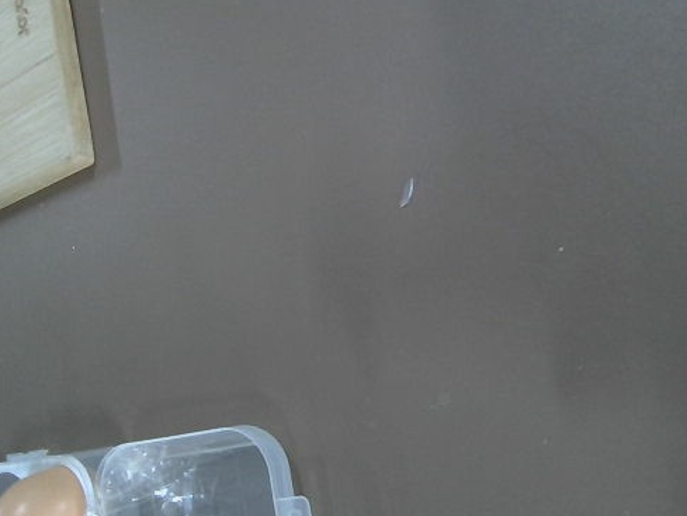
Prompt: need distance the spot at <169, 466> to the spot at <21, 376>
Give it in cm. Number only.
Response: 13.6

Prompt: Tell me how far into the scene the spot at <287, 315> sits, measured from the camera. Give it in cm. Number only.
Response: 31.4

Prompt: Ranking the spot at <21, 376> and the spot at <481, 265> by distance from the camera, which comes out farther?
Response: spot at <21, 376>

Prompt: Straight-line distance, the spot at <448, 259> to the spot at <287, 315> in cm? Number only.
Response: 8.6

Prompt: What depth would a depth sensor at the camera report for the spot at <238, 139> in cm? Number only.
Response: 33.5

Prompt: Of the spot at <448, 259> and the spot at <190, 482>, is the latter farther from the camera? Yes or no?
Response: Yes

Prompt: If I'm looking through this camera, how far away is the spot at <169, 466> in cm? Number only.
Response: 33.3

